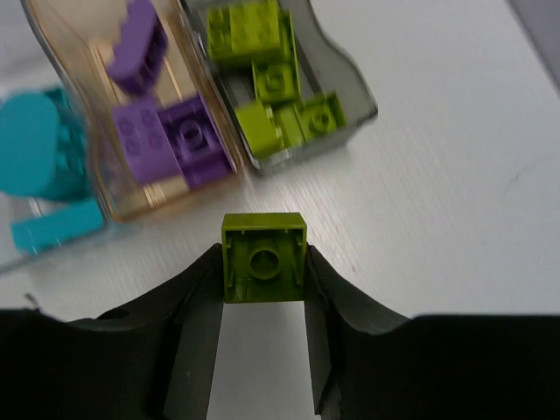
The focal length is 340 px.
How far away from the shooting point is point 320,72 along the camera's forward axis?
0.812 feet

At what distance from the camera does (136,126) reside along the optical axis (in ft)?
0.763

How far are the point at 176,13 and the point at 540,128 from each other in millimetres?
297

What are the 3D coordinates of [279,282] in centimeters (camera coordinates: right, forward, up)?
(0.0, 13.8, -2.7)

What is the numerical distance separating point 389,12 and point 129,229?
0.264 m

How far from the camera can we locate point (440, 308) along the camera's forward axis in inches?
9.96

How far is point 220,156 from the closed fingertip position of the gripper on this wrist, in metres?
0.089

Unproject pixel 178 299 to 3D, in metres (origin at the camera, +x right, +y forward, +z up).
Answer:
(-0.026, 0.087, -0.021)

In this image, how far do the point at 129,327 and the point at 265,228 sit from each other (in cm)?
7.3

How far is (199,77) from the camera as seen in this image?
10.13 inches

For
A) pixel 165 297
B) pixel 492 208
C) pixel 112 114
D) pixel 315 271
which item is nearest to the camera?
pixel 165 297

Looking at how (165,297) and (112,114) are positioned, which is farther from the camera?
(112,114)

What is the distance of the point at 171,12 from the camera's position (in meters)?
0.260

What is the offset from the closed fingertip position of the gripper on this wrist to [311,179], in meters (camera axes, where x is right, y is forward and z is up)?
(0.029, 0.108, 0.043)

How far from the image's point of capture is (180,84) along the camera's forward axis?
0.259 metres

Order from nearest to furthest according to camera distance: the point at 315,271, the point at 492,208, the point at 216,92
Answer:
the point at 315,271
the point at 216,92
the point at 492,208

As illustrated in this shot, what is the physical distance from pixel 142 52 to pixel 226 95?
0.072 meters

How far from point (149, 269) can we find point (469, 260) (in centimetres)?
23.8

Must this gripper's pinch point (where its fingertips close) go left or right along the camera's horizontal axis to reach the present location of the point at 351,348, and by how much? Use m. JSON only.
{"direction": "right", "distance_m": 0.018}

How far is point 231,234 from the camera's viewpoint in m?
0.136

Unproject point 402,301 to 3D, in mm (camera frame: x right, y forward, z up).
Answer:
(91, 253, -64)

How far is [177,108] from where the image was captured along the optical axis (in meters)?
0.221

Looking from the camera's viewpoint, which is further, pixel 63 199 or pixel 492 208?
pixel 492 208

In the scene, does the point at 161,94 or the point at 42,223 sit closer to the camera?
the point at 42,223

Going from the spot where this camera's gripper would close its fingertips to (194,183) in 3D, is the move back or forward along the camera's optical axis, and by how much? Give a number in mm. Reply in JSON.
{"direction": "forward", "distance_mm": 65}

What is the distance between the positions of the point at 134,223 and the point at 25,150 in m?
0.081

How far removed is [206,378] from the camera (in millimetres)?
105
